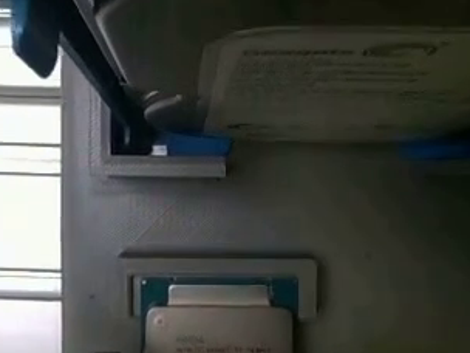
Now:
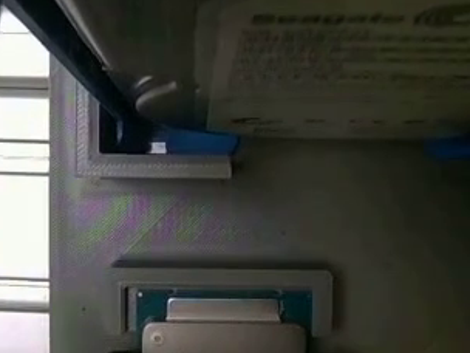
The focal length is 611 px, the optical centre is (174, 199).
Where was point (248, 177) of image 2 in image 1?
[240, 176]
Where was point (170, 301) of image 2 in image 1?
[171, 287]
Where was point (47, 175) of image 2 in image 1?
[59, 175]
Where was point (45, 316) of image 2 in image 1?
[57, 304]
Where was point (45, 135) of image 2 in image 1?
[57, 139]
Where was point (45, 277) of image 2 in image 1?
[57, 269]
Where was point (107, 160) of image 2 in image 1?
[116, 161]
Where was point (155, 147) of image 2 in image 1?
[156, 150]
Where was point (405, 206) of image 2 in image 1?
[382, 202]
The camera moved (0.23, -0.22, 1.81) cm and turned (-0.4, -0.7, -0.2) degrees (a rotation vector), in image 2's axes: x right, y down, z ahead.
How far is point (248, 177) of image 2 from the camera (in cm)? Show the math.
Match in image 1: (240, 176)
Lens distortion: small
Without the rotation = (240, 176) rotated by (0.4, 0.7, 0.2) degrees = (248, 172)
Disparity in y = 172 − 177 = -5 px, too small to triangulate
Estimated depth ≈ 16.5 cm
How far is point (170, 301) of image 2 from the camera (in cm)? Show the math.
Match in image 1: (171, 287)
Lens distortion: small
Without the rotation = (171, 287) rotated by (0.4, 0.7, 0.2) degrees = (178, 283)
Disparity in y = 283 − 301 = -18 px
Pixels from centre = 283 − 199 = 84 px
Depth = (focal length × move down − pixels from centre × move ahead) / disparity = (611 × (-0.22) − 84 × 1.81) / (-18) = (-134.42 − 152.04) / (-18) = -286.46 / (-18) = 15.9 cm
